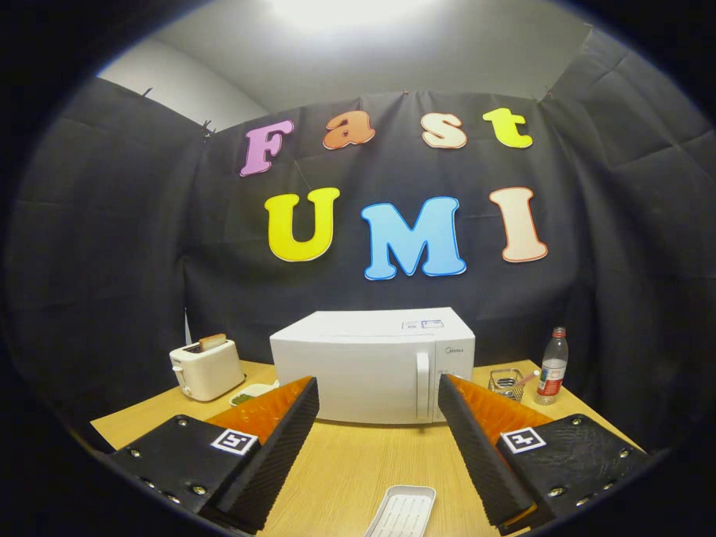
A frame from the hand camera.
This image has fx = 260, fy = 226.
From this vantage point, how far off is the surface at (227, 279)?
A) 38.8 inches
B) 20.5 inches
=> A
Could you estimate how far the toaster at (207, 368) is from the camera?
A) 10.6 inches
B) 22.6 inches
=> B
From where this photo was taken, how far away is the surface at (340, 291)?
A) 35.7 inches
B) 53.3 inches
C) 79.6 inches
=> A
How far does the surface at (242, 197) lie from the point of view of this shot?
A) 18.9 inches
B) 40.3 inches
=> B
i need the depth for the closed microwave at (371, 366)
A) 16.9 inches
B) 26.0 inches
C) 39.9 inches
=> A
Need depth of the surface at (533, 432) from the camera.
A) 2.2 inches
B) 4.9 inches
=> A
